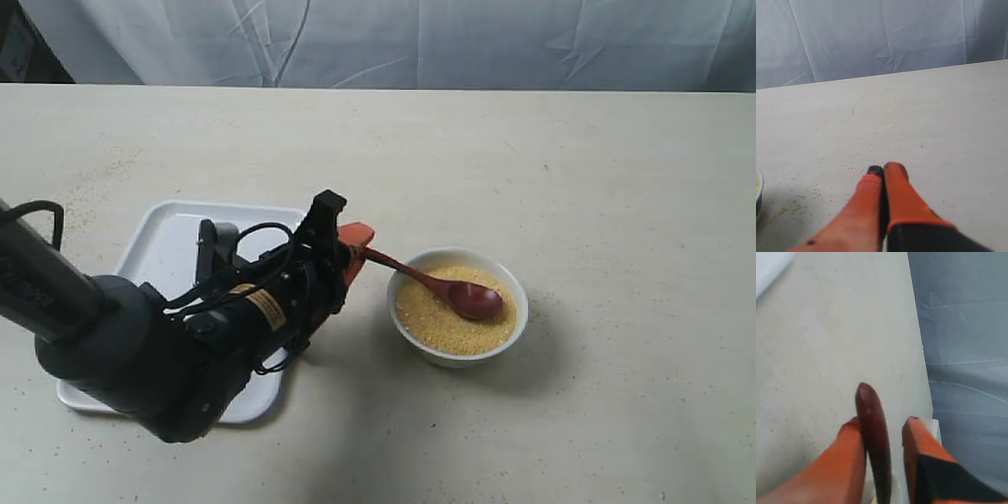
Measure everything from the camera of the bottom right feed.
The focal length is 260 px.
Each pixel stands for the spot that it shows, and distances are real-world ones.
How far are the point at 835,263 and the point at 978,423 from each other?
0.96m

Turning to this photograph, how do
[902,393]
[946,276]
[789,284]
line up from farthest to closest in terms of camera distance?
[946,276] → [902,393] → [789,284]

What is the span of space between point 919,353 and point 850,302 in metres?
0.37

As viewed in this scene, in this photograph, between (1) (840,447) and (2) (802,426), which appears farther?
(2) (802,426)

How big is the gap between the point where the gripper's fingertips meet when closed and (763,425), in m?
0.07

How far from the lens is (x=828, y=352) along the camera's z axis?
7.87 inches

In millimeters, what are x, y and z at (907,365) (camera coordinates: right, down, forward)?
(46, -22, 467)

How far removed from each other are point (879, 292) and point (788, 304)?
6.86 inches

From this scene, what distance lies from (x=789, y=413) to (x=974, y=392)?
80.9 cm

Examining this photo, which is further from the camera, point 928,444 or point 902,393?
point 902,393

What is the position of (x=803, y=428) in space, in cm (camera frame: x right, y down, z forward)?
(-5.2, 3.3, 17.4)

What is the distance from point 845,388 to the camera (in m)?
0.23

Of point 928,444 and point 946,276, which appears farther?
point 946,276

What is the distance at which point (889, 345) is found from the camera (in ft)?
1.16

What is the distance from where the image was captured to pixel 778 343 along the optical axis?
14.8 centimetres

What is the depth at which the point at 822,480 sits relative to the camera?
0.07 m

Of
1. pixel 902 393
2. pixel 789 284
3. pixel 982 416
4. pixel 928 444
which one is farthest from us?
pixel 982 416

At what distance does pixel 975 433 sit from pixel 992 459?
232 millimetres

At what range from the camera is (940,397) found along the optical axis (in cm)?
94.5

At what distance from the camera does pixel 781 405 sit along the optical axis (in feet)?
0.50

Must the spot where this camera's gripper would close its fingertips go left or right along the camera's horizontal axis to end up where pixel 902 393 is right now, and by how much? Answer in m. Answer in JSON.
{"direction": "right", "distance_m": 0.032}

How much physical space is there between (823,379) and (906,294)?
0.30 meters

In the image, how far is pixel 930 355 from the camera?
0.79 meters

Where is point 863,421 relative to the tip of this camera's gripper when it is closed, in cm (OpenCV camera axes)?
(-1.0, -0.9, -1.6)

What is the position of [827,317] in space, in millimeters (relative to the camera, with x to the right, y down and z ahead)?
(-42, -46, 197)

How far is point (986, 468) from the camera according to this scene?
129.1 cm

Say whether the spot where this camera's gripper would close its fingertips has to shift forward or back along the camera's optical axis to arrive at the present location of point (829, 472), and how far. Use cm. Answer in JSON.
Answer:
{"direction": "back", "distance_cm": 4.5}
